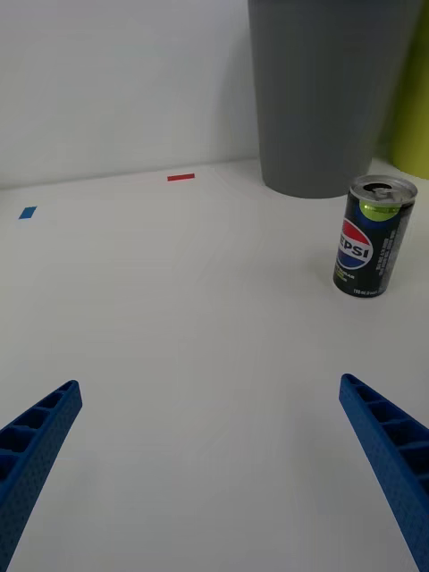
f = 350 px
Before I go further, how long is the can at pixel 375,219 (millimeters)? 111 millimeters.
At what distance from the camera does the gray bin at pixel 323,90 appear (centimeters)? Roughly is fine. 40 centimeters.
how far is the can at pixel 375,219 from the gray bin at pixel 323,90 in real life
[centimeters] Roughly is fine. 21 centimeters.
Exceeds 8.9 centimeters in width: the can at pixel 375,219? No.
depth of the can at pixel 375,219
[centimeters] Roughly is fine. 28 centimeters.
